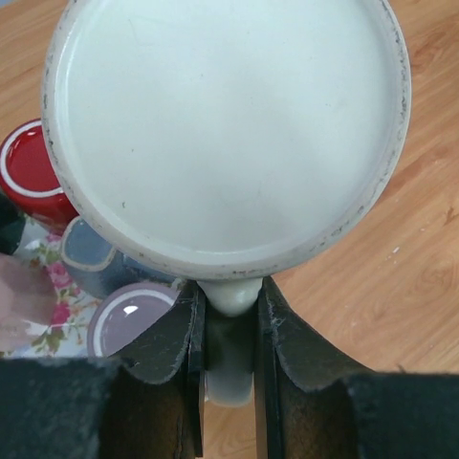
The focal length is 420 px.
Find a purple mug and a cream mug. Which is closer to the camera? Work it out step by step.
Purple mug: pixel (129, 320), depth ≈ 30.7 cm
Cream mug: pixel (225, 124), depth ≈ 10.7 cm
Compare the depths: 10.7 < 30.7
Closer to the camera: cream mug
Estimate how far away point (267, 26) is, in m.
0.106
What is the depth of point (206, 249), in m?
0.109
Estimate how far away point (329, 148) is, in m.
0.107
